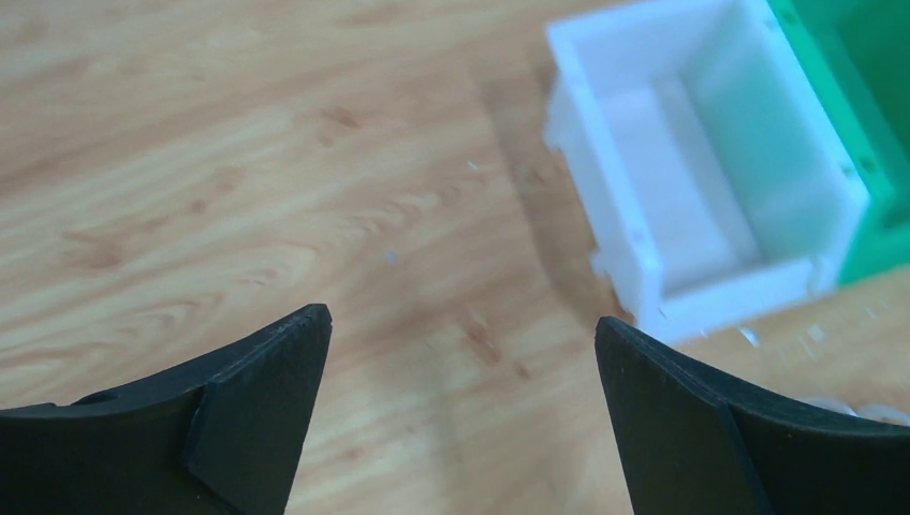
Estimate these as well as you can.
If this photo were mirrored left to right, would the part of the white bin at (690, 131) end up on the right half? Answer: No
Stitching this image onto the left end of a panorama, would the white bin at (690, 131) sit nearer the stitch line than the far edge? Answer: Yes
